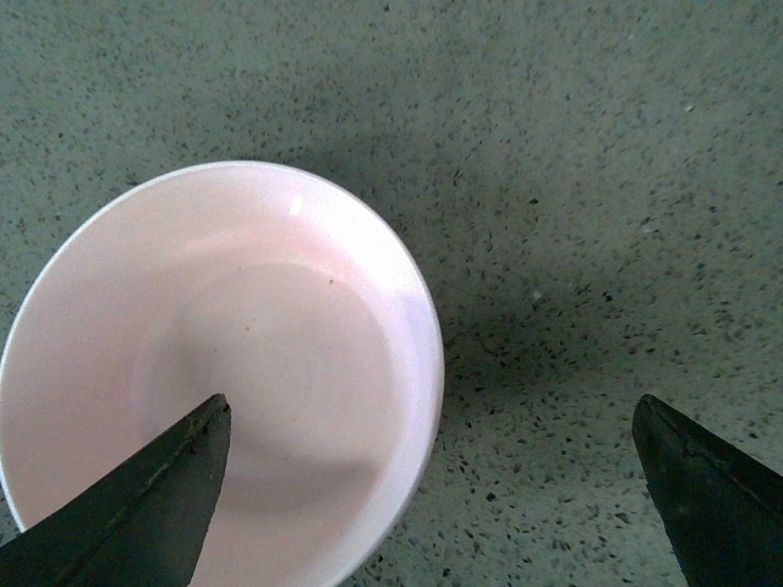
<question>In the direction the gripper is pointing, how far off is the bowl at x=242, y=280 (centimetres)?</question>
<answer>7 centimetres</answer>
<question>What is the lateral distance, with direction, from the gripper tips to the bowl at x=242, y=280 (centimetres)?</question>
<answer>left: 6 centimetres</answer>
